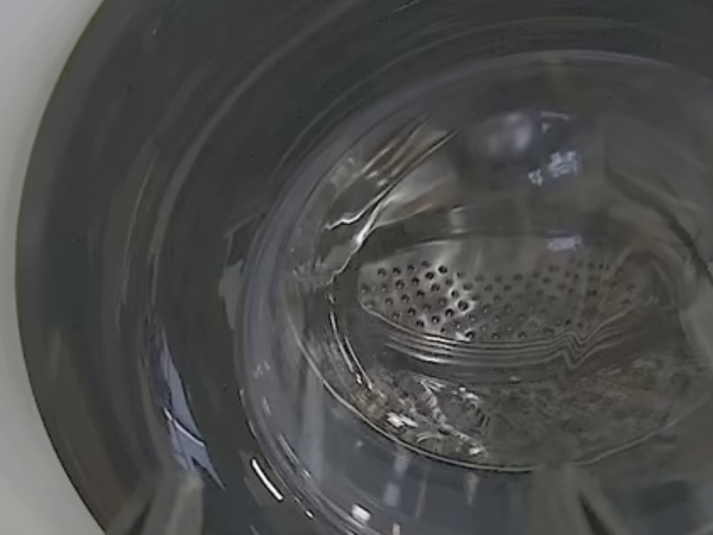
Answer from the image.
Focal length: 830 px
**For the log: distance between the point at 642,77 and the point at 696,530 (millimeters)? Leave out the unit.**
248

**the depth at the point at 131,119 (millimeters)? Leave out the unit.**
329

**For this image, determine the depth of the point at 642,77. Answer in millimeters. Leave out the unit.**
338

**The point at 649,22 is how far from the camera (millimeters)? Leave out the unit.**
319

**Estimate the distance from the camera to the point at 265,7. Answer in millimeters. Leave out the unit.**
309

